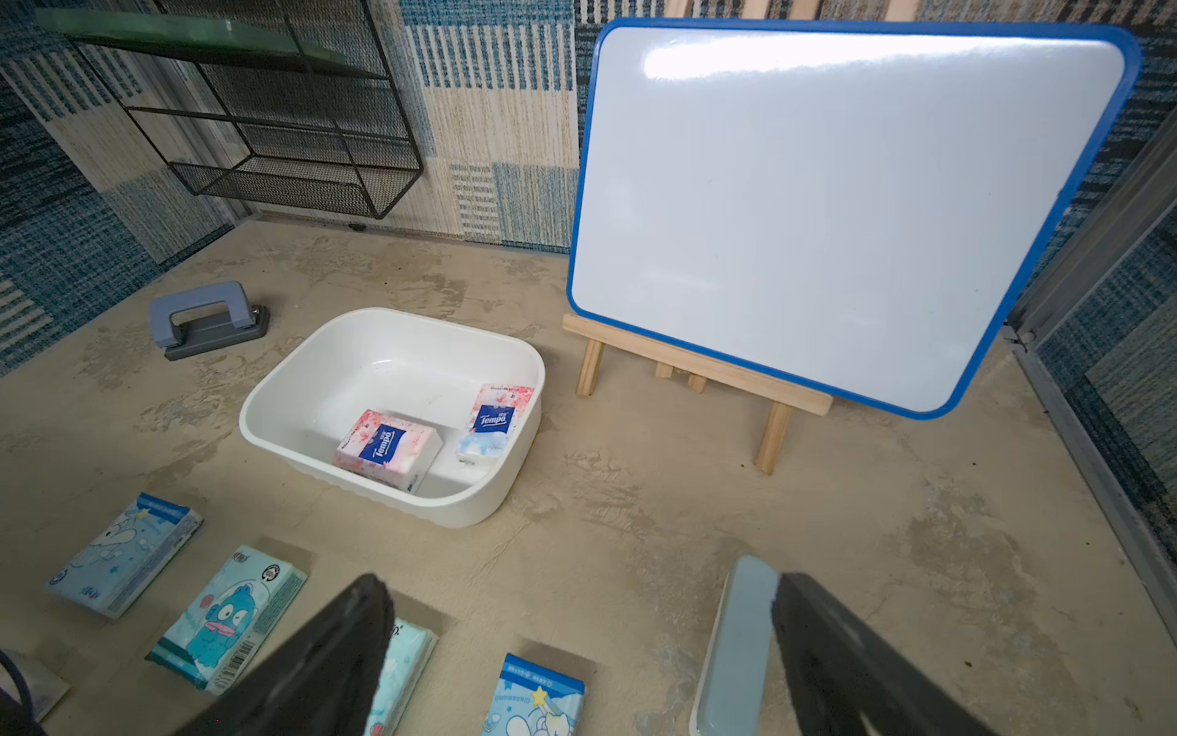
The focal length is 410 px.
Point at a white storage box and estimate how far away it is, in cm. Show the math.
Pixel: (268, 394)
Opposite edges: (360, 496), (428, 317)
Span in the image = √((428 - 360)² + (496 - 317)²) = 191 px
Actual span ≈ 17.6 cm
Depth = focal length · actual span / span in the image = 410 · 17.6 / 191 = 37.8 cm
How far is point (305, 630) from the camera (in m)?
0.075
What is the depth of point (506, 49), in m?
0.489
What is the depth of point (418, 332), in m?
0.432
